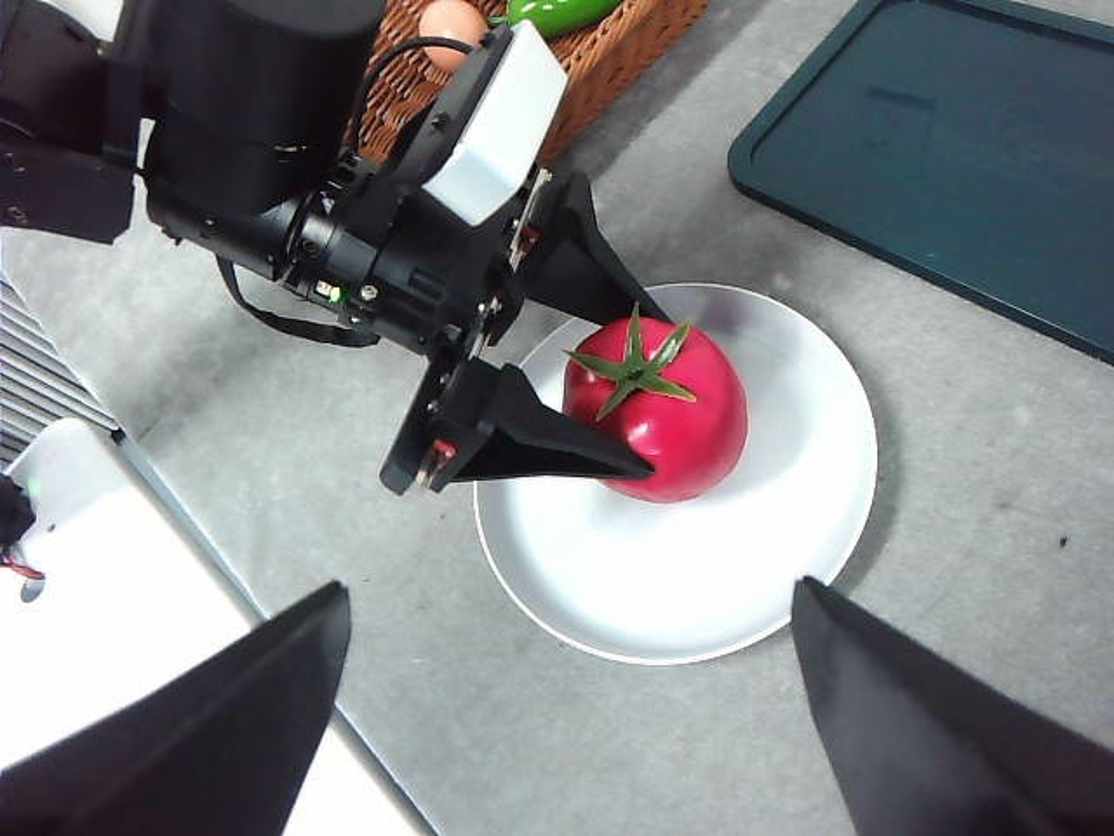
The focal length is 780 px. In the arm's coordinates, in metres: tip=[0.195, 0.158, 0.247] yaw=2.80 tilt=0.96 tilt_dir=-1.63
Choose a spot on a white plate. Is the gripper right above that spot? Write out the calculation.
White plate: at (629, 579)
Going straight down, the gripper lands at: (778, 775)
Gap right in the image: about -0.054 m
Gap up in the image: about 0.080 m
Image right, in the arm's axes = (cos(yaw), sin(yaw)) = (cos(2.80), sin(2.80)) = (-0.942, 0.335)
Image up, in the arm's axes = (-sin(yaw), cos(yaw)) = (-0.335, -0.942)
Move = gap right * image right + gap up * image up = -0.054 * (-0.942, 0.335) + 0.080 * (-0.335, -0.942) = (0.024, -0.093) m
Target = tip + move = (0.195, 0.158) + (0.024, -0.093) = (0.219, 0.065) m
Distance to move = sqrt(0.024^2 + (-0.093)^2) = 0.096 m
Lined up (within 0.02 m)? 0.096 >= 0.02, so no
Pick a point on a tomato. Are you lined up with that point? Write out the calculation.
Tomato: at (651, 382)
Going straight down, the gripper lands at: (778, 775)
Gap right in the image: about -0.018 m
Gap up in the image: about 0.126 m
Image right, in the arm's axes = (cos(yaw), sin(yaw)) = (cos(2.80), sin(2.80)) = (-0.942, 0.335)
Image up, in the arm's axes = (-sin(yaw), cos(yaw)) = (-0.335, -0.942)
Move = gap right * image right + gap up * image up = -0.018 * (-0.942, 0.335) + 0.126 * (-0.335, -0.942) = (-0.025, -0.125) m
Target = tip + move = (0.195, 0.158) + (-0.025, -0.125) = (0.170, 0.033) m
Distance to move = sqrt((-0.025)^2 + (-0.125)^2) = 0.127 m
Lined up (within 0.02 m)? 0.127 >= 0.02, so no
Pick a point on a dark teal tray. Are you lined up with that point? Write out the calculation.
Dark teal tray: at (942, 134)
Going straight down, the gripper lands at: (778, 775)
Gap right in the image: about 0.119 m
Gap up in the image: about 0.289 m
Image right, in the arm's axes = (cos(yaw), sin(yaw)) = (cos(2.80), sin(2.80)) = (-0.942, 0.335)
Image up, in the arm's axes = (-sin(yaw), cos(yaw)) = (-0.335, -0.942)
Move = gap right * image right + gap up * image up = 0.119 * (-0.942, 0.335) + 0.289 * (-0.335, -0.942) = (-0.209, -0.232) m
Target = tip + move = (0.195, 0.158) + (-0.209, -0.232) = (-0.014, -0.074) m
Distance to move = sqrt((-0.209)^2 + (-0.232)^2) = 0.312 m
Lined up (within 0.02 m)? 0.312 >= 0.02, so no
